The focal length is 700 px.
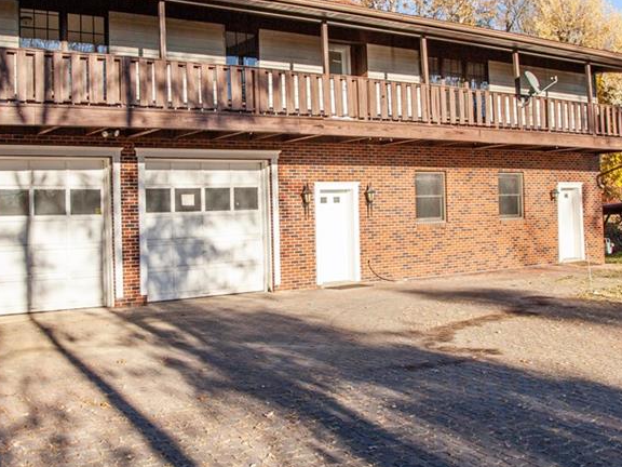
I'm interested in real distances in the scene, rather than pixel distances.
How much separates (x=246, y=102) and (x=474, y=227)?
7.40 m

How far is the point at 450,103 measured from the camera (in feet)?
50.1

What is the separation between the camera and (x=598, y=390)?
23.4 feet

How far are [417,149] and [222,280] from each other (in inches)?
221

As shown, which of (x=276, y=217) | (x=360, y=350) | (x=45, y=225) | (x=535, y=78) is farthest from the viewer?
(x=535, y=78)

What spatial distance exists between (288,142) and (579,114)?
26.9 feet

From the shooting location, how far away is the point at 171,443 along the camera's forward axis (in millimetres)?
5464

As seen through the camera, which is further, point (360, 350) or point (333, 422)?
point (360, 350)

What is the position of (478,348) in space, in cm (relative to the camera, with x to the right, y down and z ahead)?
(211, 144, 898)

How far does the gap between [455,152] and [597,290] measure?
4.64m

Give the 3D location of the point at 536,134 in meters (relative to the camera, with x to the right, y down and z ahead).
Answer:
(5.36, -2.37, 16.75)

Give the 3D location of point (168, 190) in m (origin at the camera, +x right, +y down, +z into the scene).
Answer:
(-2.65, -0.80, 12.84)

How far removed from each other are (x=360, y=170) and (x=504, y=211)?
488cm

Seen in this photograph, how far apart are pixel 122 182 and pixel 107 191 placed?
1.03ft

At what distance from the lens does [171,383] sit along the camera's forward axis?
722cm

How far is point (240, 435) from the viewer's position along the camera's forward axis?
5.69 meters

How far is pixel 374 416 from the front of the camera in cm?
617

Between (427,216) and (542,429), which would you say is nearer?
(542,429)

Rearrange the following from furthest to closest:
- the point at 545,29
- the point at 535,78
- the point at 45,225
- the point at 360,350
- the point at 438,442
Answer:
the point at 545,29, the point at 535,78, the point at 45,225, the point at 360,350, the point at 438,442

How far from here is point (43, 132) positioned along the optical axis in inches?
447

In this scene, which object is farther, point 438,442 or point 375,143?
point 375,143

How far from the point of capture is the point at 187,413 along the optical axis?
20.4 feet

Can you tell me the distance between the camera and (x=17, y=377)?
7296 mm
